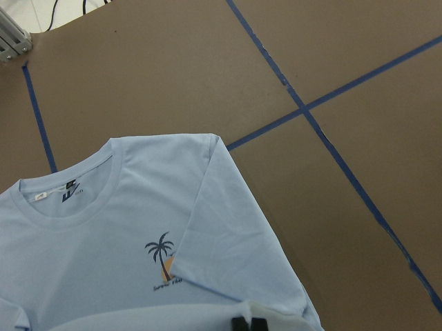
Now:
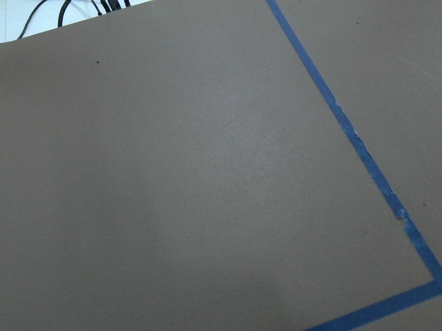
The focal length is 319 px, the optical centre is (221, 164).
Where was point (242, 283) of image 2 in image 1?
[210, 125]
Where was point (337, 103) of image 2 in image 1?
[253, 33]
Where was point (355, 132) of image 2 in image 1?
[262, 46]
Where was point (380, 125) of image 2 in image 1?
[276, 40]
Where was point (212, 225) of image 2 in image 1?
[193, 103]
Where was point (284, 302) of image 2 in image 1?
[230, 129]
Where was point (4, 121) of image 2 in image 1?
[70, 73]
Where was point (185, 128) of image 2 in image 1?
[172, 60]
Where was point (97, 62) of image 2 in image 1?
[115, 31]
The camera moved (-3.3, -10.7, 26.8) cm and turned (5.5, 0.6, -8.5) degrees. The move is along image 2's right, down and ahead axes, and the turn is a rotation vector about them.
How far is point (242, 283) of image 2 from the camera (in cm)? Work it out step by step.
In image 1: (210, 125)
Lens distortion: small
With the camera's turn undone = (210, 125) rotated by (-5.5, -0.6, 8.5) degrees = (210, 154)
Parallax in y = 154 − 283 = -129 px
Pixels from centre = 154 − 164 = -10 px
Depth = (focal length × move down − pixels from centre × move ahead) / parallax = (319 × (-10.7) − (-10) × 26.8) / (-129) = (-3413.3 − (-268)) / (-129) = -3145.3 / (-129) = 24.4 cm
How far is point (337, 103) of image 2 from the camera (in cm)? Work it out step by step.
In image 1: (253, 33)
Lens distortion: small
With the camera's turn undone = (253, 33) rotated by (-5.5, -0.6, 8.5) degrees = (265, 73)
Parallax in x = 265 − 337 = -72 px
Pixels from centre = 265 − 221 = 44 px
Depth = (focal length × move right − pixels from centre × move ahead) / parallax = (319 × (-3.3) − 44 × 26.8) / (-72) = (-1052.7 − 1179.2) / (-72) = -2231.9 / (-72) = 31.0 cm
